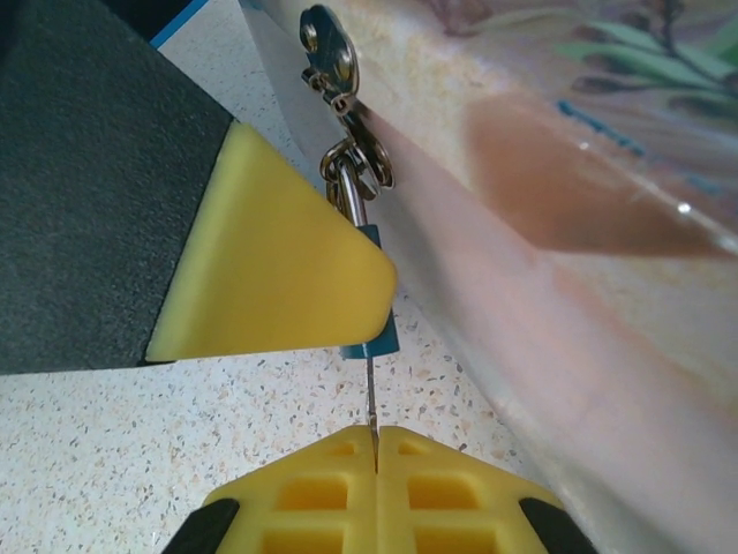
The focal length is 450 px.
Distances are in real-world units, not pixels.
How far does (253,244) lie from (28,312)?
0.028 metres

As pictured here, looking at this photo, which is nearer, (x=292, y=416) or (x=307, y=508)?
(x=307, y=508)

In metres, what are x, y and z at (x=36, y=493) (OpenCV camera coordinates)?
(-0.181, 0.115, 0.242)

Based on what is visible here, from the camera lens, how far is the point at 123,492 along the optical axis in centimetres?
21.4

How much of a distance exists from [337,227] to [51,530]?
250 millimetres

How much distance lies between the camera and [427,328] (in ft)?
0.603

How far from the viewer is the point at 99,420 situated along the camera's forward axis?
0.247 m

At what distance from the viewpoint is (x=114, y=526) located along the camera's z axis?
20.7 cm

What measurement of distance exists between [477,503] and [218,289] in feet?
0.161

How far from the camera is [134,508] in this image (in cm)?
20.7

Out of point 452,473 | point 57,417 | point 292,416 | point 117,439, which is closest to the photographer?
point 452,473

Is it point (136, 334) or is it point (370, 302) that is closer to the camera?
point (136, 334)

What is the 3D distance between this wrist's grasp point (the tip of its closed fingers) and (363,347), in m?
0.021

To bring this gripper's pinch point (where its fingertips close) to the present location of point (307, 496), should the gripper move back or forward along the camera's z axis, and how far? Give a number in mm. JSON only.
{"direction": "back", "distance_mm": 19}

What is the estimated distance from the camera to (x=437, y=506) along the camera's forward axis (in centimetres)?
7.4

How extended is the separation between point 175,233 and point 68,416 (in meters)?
0.266

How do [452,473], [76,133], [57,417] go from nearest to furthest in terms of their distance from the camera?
[76,133] → [452,473] → [57,417]

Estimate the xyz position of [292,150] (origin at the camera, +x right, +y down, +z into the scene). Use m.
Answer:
(-0.050, -0.083, 0.287)

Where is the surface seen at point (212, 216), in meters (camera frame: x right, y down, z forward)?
(-0.021, -0.009, 0.060)

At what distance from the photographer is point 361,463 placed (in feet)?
0.243

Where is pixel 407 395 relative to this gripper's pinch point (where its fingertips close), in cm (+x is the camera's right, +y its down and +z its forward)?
(1.3, 0.9, 8.1)

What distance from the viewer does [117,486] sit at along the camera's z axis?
0.716 feet

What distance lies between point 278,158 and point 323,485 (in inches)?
2.04

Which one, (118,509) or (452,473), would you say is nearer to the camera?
(452,473)

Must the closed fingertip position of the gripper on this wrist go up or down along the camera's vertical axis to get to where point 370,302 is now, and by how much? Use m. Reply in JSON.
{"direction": "up", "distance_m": 0.030}

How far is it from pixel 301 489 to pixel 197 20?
0.556 m

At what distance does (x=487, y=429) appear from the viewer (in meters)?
0.155
